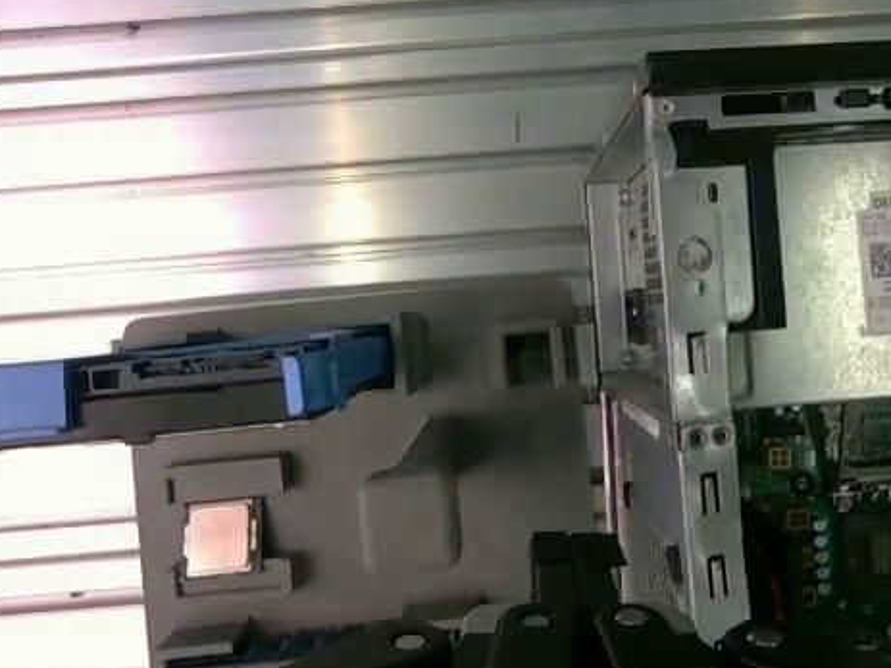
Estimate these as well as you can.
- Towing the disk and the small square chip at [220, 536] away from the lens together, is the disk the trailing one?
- yes
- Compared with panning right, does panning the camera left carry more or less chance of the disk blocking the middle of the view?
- more
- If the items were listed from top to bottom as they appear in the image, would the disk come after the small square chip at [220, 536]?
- no
